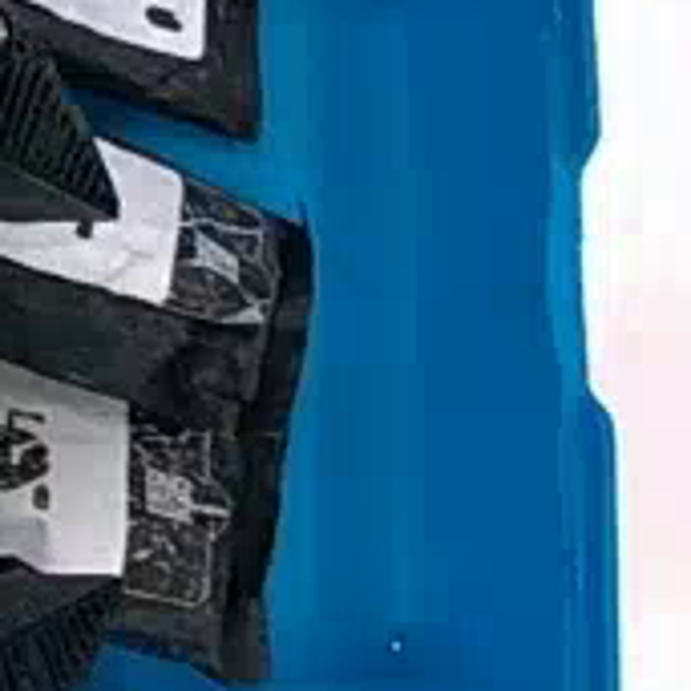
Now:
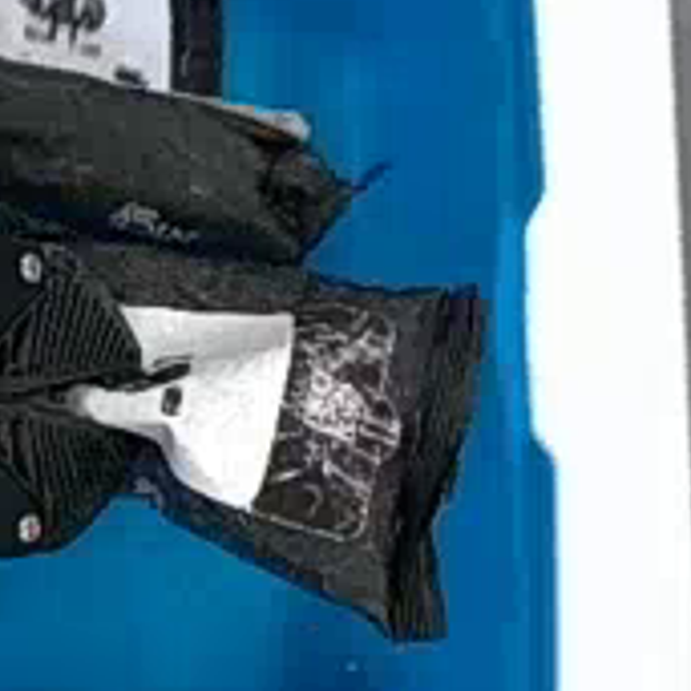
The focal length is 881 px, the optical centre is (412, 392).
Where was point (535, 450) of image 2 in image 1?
[592, 411]
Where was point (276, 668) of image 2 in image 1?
[316, 644]
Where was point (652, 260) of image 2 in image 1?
out of view
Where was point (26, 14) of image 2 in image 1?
out of view
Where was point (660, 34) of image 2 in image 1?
out of view
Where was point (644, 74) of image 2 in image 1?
out of view
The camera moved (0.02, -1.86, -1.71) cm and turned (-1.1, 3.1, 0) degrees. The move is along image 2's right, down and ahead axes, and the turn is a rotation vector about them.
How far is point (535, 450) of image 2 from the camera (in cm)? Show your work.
Match in image 1: (592, 411)
Lens distortion: small
Without the rotation = (592, 411) rotated by (1.1, -3.1, 0) degrees = (543, 394)
Shift in y = 394 - 450 = -56 px
Pixels from centre = 394 - 392 = 2 px
Depth = (focal length * move down - pixels from centre * move ahead) / shift = (881 * (-1.86) - 2 * (-1.71)) / (-56) = (-1638.66 - (-3.42)) / (-56) = -1635.24 / (-56) = 29.2 cm
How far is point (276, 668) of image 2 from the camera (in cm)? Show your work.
Match in image 1: (316, 644)
Lens distortion: small
Without the rotation = (316, 644) rotated by (1.1, -3.1, 0) degrees = (268, 628)
Shift in y = 628 - 668 = -40 px
Pixels from centre = 628 - 392 = 236 px
Depth = (focal length * move down - pixels from centre * move ahead) / shift = (881 * (-1.86) - 236 * (-1.71)) / (-40) = (-1638.66 - (-403.56)) / (-40) = -1235.1 / (-40) = 30.9 cm
